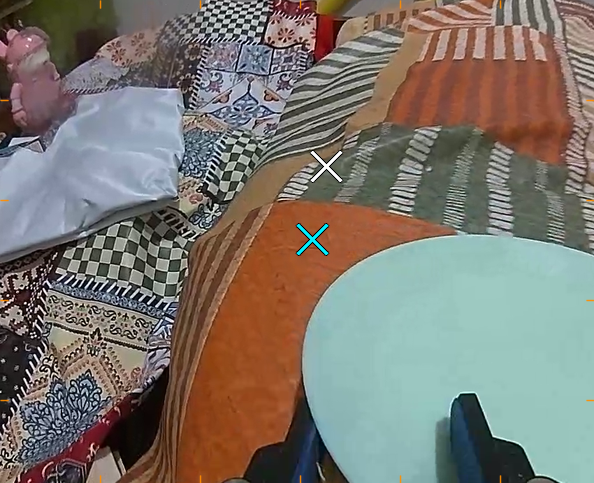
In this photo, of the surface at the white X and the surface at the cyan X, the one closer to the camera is the surface at the cyan X.
